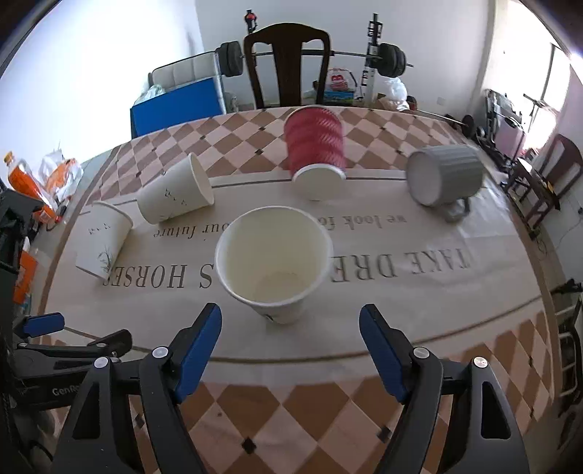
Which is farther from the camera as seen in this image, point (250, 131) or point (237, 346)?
point (250, 131)

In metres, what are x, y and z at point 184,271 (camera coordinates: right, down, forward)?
(-0.121, 0.027, 0.239)

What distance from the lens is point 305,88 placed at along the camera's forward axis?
1.716 m

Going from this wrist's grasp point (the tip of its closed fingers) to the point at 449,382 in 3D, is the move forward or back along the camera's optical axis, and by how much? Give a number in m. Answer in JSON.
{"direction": "back", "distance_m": 0.080}

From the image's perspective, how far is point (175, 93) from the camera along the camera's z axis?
796mm

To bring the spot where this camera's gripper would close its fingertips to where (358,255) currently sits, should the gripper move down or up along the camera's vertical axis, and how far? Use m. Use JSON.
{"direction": "up", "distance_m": 0.029}

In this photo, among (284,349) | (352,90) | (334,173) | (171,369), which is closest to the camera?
(171,369)

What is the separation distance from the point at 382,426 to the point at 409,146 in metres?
0.443

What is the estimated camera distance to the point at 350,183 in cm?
30.1

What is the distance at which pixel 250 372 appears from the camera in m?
0.181

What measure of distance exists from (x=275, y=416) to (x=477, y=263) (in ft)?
0.989

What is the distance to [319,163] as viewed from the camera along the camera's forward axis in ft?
0.764

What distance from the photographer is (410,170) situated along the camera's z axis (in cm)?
26.8

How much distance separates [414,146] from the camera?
359 millimetres

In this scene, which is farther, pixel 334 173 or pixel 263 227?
pixel 334 173

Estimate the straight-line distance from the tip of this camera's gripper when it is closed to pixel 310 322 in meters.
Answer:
0.085

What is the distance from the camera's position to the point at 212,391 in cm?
17.0

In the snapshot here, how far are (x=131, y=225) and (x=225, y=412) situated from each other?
266 mm

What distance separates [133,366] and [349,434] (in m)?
0.184

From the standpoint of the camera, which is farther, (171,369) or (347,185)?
(347,185)

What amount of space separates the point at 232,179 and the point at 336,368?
280 millimetres

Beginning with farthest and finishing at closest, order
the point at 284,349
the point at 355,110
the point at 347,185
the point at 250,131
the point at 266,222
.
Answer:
the point at 355,110
the point at 250,131
the point at 347,185
the point at 284,349
the point at 266,222

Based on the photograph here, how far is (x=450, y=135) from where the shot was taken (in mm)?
399

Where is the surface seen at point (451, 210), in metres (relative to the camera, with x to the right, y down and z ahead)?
(0.232, -0.054, 0.260)

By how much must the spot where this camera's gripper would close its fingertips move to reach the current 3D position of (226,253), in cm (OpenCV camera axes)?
(-4.7, -3.2, 3.0)

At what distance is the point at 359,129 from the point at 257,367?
42.9 cm

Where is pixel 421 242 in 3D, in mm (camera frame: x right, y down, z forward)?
(162, -7, 245)
